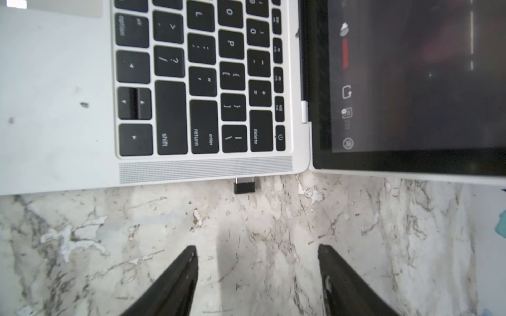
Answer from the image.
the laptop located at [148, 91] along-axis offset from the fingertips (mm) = 43
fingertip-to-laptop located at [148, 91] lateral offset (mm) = left: 66
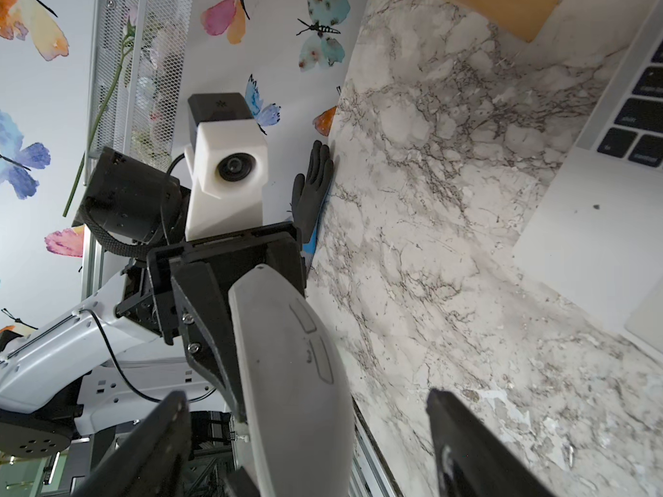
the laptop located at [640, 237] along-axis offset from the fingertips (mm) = 119
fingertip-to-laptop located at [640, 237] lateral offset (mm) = right: 207
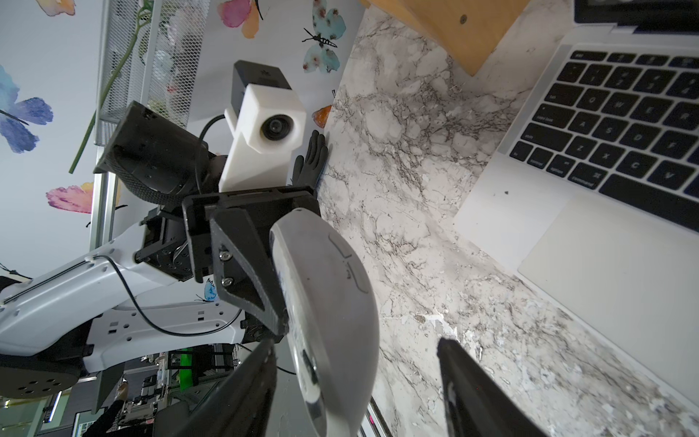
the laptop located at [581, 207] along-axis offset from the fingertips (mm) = 133
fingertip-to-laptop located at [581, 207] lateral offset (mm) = right: 193
